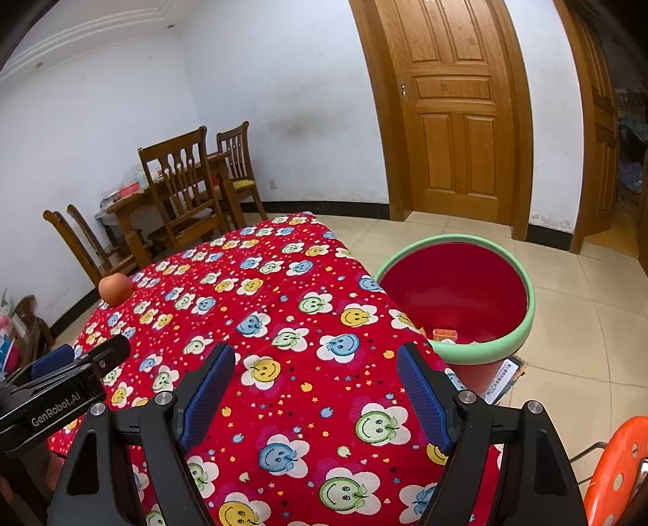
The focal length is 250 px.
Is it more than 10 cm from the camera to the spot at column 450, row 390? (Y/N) N
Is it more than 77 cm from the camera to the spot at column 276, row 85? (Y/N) Y
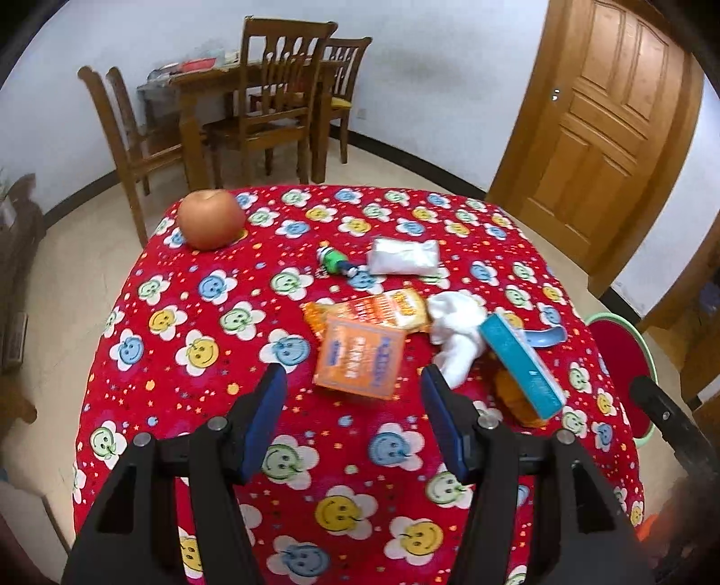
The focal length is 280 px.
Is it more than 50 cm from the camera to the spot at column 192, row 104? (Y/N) Y
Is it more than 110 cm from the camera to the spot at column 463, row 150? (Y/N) Y
